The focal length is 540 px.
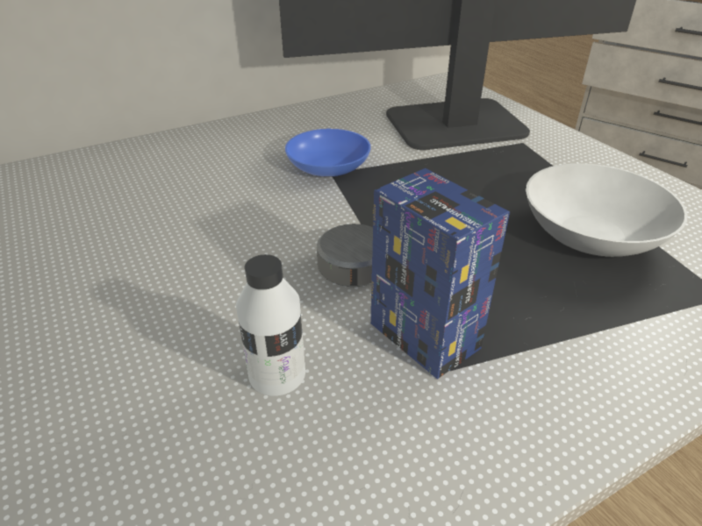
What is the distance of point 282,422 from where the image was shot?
474 millimetres

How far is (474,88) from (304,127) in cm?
29.8

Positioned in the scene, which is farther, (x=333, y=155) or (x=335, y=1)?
(x=333, y=155)

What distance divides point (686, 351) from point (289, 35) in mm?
660

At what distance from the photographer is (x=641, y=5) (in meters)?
1.70

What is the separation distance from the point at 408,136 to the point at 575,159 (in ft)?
0.88

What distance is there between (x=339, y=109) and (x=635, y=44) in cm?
126.8

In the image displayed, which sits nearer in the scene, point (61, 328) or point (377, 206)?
point (377, 206)

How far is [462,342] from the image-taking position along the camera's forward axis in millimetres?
506

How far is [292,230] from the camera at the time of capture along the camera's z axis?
0.71 meters

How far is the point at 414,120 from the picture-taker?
0.96 meters

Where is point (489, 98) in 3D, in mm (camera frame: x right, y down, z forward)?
(265, -315, 1039)

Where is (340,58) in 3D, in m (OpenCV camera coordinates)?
(-0.019, -0.395, 1.045)

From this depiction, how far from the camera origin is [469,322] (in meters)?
0.49

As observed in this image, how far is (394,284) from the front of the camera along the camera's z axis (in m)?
0.50

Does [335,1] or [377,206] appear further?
[335,1]

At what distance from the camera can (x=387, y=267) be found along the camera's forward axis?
50.1 centimetres

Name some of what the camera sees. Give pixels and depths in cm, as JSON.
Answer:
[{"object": "bowl", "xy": [327, 152], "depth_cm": 87.2}, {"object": "monitor", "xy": [467, 54], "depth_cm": 86.2}, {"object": "bottle", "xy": [270, 328], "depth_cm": 44.4}, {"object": "can", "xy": [347, 255], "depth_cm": 60.6}]
